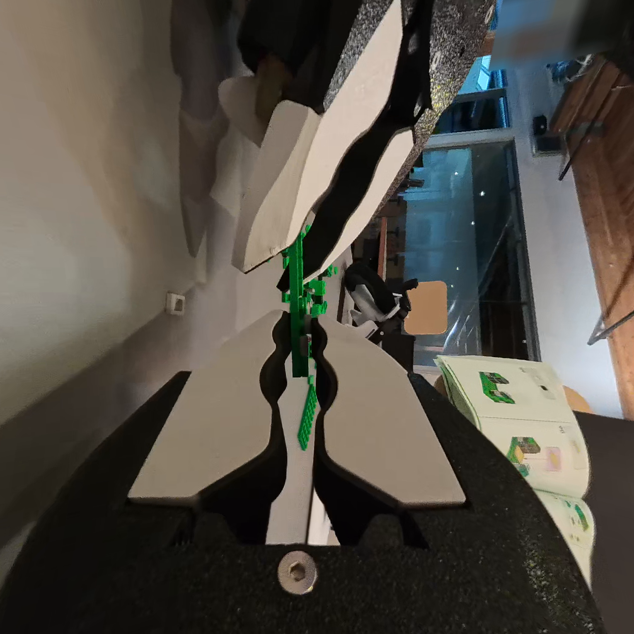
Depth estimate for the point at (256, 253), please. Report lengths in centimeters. 12.1 centimeters.
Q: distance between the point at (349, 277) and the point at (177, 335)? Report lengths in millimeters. 442 millimeters.
